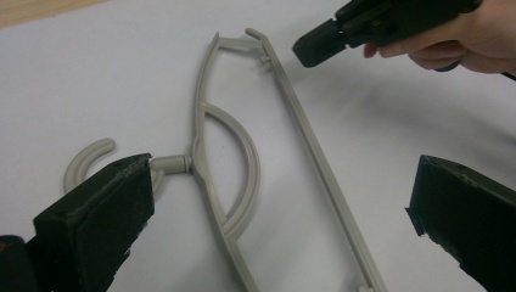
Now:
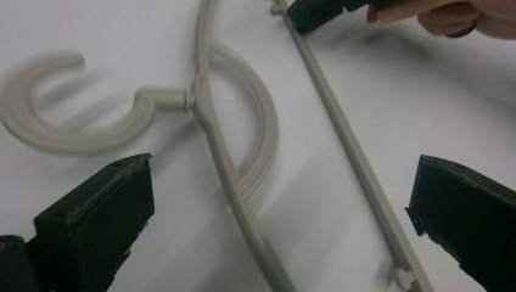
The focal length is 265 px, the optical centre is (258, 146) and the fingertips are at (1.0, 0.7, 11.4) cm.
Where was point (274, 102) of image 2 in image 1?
[259, 150]
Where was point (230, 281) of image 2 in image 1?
out of view
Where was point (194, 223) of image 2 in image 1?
[189, 261]
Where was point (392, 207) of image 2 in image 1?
[358, 227]
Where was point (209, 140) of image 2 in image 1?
[203, 193]
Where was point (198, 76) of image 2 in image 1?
[195, 140]
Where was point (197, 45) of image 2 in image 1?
[194, 114]
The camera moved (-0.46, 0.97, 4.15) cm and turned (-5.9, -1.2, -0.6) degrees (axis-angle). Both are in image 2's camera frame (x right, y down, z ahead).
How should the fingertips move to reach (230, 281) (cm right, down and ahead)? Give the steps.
Same point in image 1: out of view, so can't triangulate
Depth by eye ≈ 12.6 cm
Right of the camera = (x − centre x) × depth / focal length = (230 − 258) × 12.6 / 265 = -1.3 cm
Down from the camera = (y − centre y) × depth / focal length = (281 − 146) × 12.6 / 265 = 6.4 cm
Offset = (right, down, depth) − fingertips = (-1.3, 6.4, 12.6) − (1.0, 0.7, 11.4) = (-2.3, 5.7, 1.2) cm
Would the fingertips close on that exact spot? no
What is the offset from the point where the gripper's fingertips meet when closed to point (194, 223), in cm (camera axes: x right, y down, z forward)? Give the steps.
Same point in image 1: (189, 261)
Lens distortion: small
Corrected for the turn = (189, 261) rotated by (5.9, 1.2, 0.6) degrees = (196, 229)
Parallax in y = 229 − 223 = 6 px, too small to triangulate
Depth by eye ≈ 13.6 cm
Right of the camera = (x − centre x) × depth / focal length = (194 − 258) × 13.6 / 265 = -3.3 cm
Down from the camera = (y − centre y) × depth / focal length = (223 − 146) × 13.6 / 265 = 4.0 cm
Offset = (right, down, depth) − fingertips = (-3.3, 4.0, 13.6) − (1.0, 0.7, 11.4) = (-4.3, 3.3, 2.2) cm
Would the fingertips close on that exact spot? no
